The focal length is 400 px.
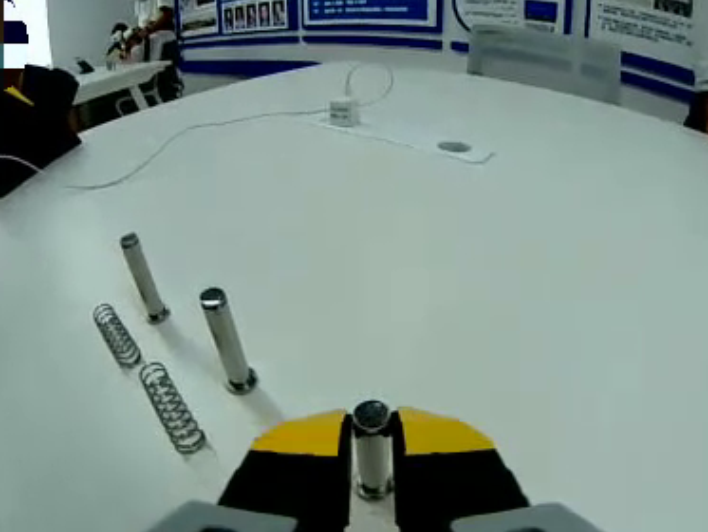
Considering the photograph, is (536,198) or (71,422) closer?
(71,422)

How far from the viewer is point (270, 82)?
89.4 cm

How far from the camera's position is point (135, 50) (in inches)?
82.78

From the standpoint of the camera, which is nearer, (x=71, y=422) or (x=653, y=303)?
(x=71, y=422)

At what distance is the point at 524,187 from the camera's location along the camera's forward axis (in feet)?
1.207

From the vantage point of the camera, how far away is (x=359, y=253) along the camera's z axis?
0.285 meters

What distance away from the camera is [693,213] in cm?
31.4

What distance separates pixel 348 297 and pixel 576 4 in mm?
2062

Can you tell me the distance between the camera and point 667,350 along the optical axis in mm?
183

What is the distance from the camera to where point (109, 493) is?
0.441ft

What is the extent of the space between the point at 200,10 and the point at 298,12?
5.105 ft

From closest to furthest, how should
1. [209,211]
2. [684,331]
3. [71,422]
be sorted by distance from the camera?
[71,422]
[684,331]
[209,211]

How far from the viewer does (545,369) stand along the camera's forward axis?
189 millimetres

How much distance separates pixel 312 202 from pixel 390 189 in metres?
0.075

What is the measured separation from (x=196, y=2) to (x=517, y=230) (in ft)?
14.403

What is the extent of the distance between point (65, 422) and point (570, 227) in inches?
15.09

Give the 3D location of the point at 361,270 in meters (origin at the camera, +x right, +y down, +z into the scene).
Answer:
(0.005, 0.003, 0.269)

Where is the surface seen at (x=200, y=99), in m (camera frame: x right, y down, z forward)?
(-0.344, -0.356, 0.781)

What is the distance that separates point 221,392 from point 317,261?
0.395 feet

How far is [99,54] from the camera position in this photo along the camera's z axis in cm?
334.5

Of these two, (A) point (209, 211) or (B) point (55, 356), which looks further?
(A) point (209, 211)

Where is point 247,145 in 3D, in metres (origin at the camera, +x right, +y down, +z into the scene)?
(-0.140, -0.154, 0.491)

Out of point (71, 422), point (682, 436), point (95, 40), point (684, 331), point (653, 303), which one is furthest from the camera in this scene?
point (95, 40)
